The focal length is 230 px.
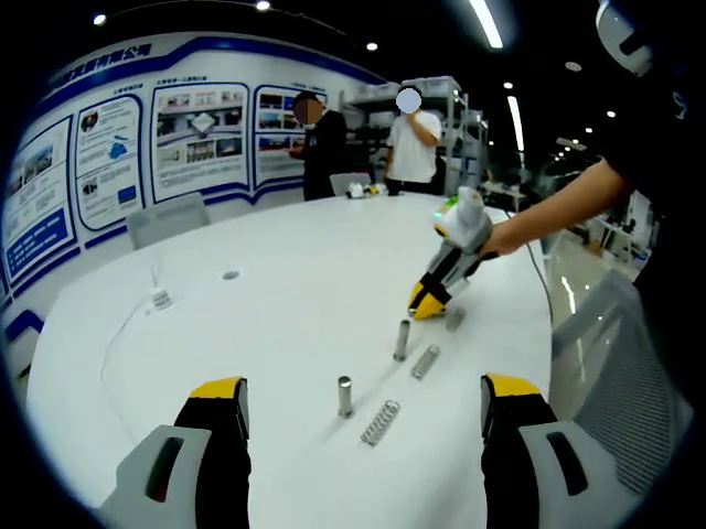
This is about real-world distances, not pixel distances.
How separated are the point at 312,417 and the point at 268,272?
0.348 metres

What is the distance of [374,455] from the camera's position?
16.5cm

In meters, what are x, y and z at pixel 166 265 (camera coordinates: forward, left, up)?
(0.502, 0.559, 0.016)

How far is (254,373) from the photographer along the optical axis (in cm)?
24.5

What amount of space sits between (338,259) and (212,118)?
2.028 metres

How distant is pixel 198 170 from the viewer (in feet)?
5.083

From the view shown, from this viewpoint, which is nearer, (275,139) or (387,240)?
(387,240)

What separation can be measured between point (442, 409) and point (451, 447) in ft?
0.161

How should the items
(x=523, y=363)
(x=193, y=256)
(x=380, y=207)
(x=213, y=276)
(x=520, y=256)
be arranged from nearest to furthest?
1. (x=523, y=363)
2. (x=213, y=276)
3. (x=193, y=256)
4. (x=520, y=256)
5. (x=380, y=207)

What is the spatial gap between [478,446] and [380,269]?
1.307 ft

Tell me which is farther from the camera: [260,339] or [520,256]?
[520,256]

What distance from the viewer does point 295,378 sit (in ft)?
0.807

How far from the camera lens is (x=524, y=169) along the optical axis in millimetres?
3493

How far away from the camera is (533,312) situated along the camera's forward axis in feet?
1.172

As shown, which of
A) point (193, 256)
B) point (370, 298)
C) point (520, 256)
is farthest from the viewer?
point (520, 256)

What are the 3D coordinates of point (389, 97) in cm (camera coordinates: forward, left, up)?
(213.0, -33.9, 198.3)

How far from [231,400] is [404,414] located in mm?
192

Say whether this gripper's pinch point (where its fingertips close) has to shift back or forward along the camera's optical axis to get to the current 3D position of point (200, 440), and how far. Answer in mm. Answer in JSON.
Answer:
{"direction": "back", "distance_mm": 68}

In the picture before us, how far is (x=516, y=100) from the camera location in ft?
9.235

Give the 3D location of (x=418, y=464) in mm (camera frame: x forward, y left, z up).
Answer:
(154, -53, -178)

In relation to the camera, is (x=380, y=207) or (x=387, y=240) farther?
(x=380, y=207)

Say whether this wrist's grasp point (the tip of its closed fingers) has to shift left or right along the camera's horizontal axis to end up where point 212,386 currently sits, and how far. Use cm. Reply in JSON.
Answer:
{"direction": "left", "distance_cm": 7.1}

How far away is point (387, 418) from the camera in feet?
0.656

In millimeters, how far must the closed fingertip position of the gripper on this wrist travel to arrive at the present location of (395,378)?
157

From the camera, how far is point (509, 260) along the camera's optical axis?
1.904 ft

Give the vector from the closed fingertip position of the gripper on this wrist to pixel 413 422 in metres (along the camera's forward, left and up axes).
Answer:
(0.082, -0.050, -0.097)

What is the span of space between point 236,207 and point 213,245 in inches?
64.96
